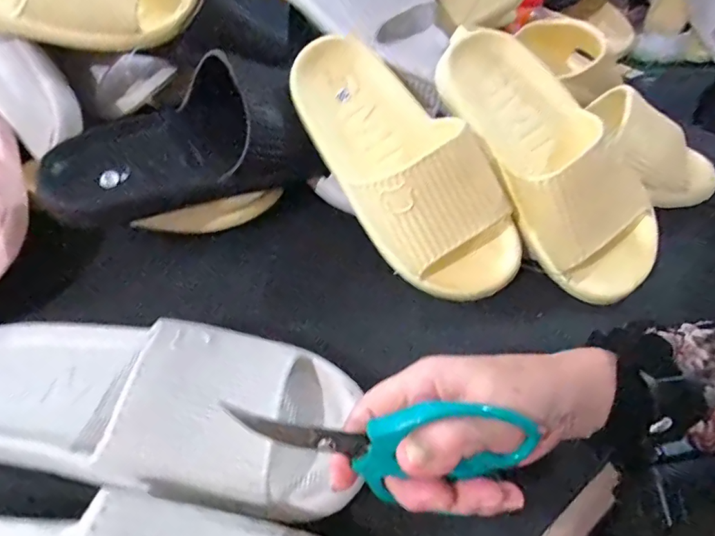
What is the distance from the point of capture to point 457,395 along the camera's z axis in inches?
9.61

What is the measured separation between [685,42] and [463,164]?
0.854 metres

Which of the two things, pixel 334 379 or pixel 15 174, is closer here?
pixel 334 379

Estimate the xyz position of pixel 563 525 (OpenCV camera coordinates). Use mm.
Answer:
(122, 153, 280)

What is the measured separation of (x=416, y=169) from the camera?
0.343 m

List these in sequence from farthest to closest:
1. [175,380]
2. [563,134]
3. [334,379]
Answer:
[563,134] > [334,379] > [175,380]

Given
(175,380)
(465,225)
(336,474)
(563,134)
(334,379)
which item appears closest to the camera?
(336,474)

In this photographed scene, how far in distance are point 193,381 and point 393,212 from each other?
0.184m

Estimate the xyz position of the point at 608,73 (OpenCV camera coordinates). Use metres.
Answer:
(0.282, -0.218, 0.528)

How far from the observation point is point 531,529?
0.274 m

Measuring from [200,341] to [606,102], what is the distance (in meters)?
0.460

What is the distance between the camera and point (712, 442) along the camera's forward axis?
0.286 m

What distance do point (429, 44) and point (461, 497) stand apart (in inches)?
17.25

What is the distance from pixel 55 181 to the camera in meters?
0.361

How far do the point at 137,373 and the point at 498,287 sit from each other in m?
0.271

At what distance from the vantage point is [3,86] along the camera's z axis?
478mm

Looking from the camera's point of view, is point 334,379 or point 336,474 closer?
point 336,474

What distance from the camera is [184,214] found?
1.327ft

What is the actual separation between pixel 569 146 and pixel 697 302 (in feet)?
1.033

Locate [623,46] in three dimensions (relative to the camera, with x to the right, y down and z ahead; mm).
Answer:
(580, -484, 1027)

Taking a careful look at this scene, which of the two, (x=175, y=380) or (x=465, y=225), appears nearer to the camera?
(x=175, y=380)

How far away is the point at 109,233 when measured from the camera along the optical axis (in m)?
0.381

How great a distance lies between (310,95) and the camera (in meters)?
0.396
